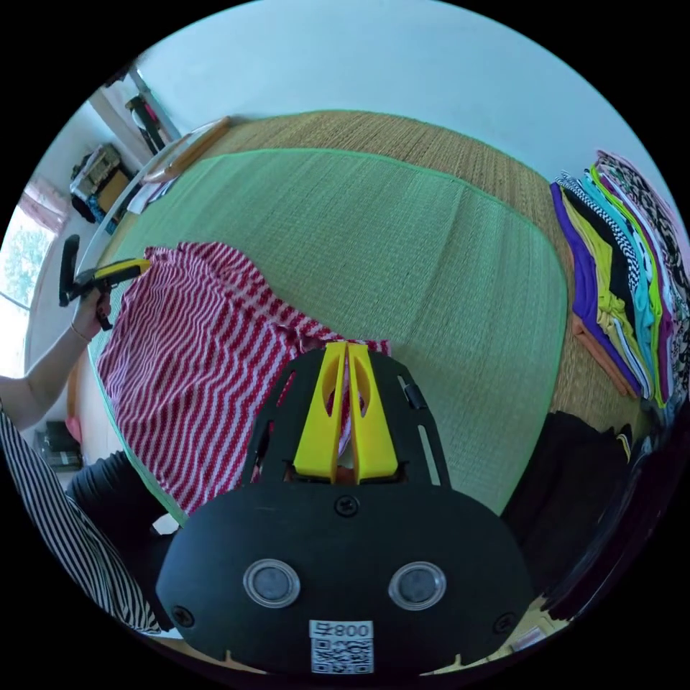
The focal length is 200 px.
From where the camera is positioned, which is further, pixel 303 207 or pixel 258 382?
pixel 303 207

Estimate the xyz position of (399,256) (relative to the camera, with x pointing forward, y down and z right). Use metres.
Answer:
(0.259, -0.129, 0.074)

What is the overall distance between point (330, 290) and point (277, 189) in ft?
0.924

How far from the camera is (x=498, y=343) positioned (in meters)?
0.222

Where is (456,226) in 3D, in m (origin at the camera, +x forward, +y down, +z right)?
(0.257, -0.195, 0.176)

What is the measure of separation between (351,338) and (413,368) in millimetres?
83

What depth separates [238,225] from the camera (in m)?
0.316

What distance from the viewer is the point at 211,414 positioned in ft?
0.792

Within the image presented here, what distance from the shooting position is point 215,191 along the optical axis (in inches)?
14.02

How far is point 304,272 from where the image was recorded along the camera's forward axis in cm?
27.6

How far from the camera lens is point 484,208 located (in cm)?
26.1

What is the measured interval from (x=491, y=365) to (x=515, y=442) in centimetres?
11.4

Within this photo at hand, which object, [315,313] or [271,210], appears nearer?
[315,313]

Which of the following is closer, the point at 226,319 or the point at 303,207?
the point at 226,319

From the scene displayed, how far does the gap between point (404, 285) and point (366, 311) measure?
0.204 feet

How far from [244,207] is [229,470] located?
475 mm

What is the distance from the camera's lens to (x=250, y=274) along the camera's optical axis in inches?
11.01

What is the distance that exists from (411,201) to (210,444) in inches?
19.66

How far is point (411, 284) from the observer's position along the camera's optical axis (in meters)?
0.248

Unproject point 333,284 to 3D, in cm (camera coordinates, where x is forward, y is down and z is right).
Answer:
(26.6, -8.8, -1.8)

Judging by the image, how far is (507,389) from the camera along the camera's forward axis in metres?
0.210
